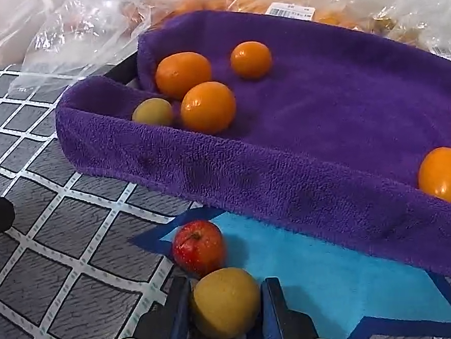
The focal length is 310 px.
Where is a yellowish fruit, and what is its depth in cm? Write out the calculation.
Position in the image: (226, 303)
Edge pixels: (192, 303), (260, 303)
Apparent size = 260 - 192 = 68 px
Real size ≈ 2.4 cm
Distance = focal length * real size / apparent size = 310 * 2.4 / 68 = 10.9 cm
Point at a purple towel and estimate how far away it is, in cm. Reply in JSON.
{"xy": [322, 151], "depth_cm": 17.5}
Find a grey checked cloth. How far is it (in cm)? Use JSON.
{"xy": [53, 289], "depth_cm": 12.8}
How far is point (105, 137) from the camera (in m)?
0.15
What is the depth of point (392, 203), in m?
0.11
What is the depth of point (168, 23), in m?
0.25
